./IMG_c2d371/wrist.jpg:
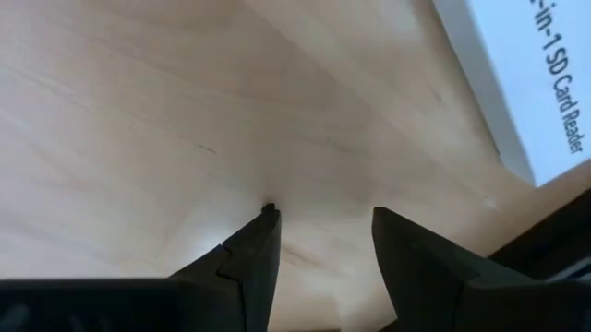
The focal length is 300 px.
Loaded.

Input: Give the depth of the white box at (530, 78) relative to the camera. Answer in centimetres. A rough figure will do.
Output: 8 centimetres
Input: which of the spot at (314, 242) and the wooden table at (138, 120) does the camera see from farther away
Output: The spot at (314, 242)
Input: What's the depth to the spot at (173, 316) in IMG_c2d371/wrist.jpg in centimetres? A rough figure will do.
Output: 4 centimetres
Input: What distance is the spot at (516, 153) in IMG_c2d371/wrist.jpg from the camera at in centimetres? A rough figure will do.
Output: 10 centimetres
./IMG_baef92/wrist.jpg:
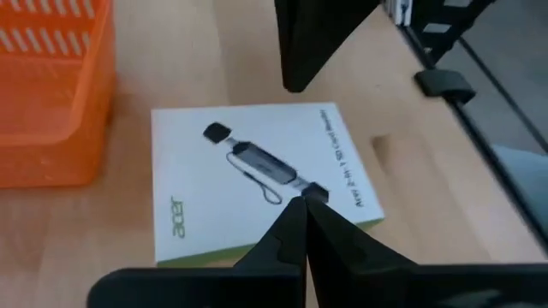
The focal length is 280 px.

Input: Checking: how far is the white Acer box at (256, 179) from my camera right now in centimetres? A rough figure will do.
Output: 15 centimetres
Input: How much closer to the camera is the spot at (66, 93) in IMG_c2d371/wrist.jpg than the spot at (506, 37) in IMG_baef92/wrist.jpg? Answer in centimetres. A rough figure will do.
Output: 206 centimetres
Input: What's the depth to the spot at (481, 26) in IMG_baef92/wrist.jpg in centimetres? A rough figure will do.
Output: 216 centimetres
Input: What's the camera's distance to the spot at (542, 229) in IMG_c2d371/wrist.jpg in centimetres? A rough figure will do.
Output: 13 centimetres
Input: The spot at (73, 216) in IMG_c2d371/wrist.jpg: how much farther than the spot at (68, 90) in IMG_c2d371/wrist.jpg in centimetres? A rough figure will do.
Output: 2 centimetres
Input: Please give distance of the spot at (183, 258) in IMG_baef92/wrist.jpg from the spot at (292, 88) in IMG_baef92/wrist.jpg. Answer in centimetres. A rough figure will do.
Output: 12 centimetres
